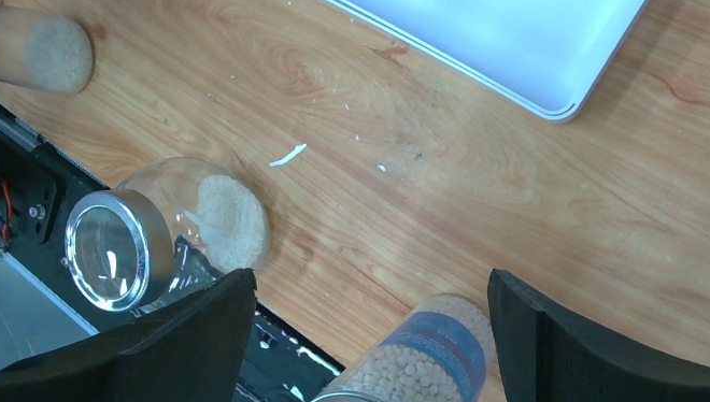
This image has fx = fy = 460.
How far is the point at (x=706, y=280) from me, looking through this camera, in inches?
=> Approx. 8.8 in
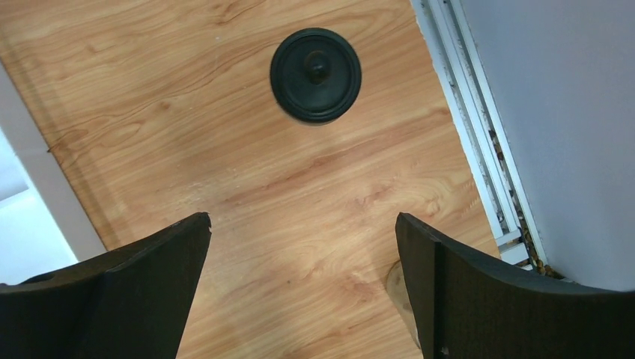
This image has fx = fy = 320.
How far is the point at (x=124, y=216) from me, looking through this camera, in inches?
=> Approx. 12.9 in
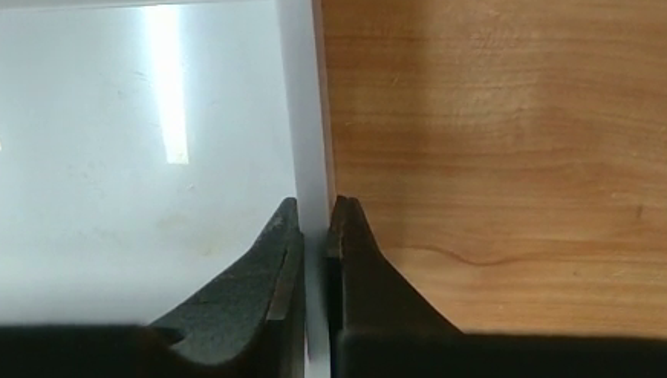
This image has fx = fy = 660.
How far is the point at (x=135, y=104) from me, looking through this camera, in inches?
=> Approx. 6.1 in
